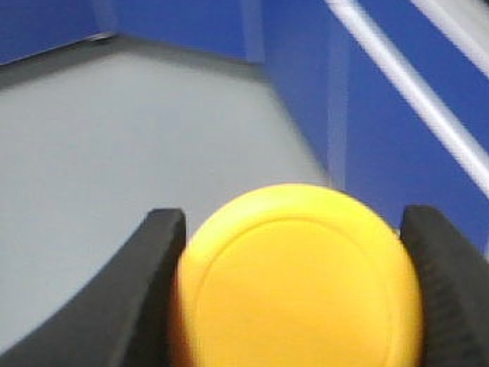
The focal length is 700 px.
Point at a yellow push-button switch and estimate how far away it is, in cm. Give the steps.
Pixel: (298, 298)
Edge pixels: (172, 316), (420, 316)
Size in pixels = 420 - 172 = 248 px
Physical size ~ 3.3 cm
Distance from the camera = focal length * physical size / size in pixels = 700 * 3.3 / 248 = 9.3 cm
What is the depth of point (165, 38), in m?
1.614
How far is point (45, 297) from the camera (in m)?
1.209
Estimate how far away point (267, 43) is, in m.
1.484
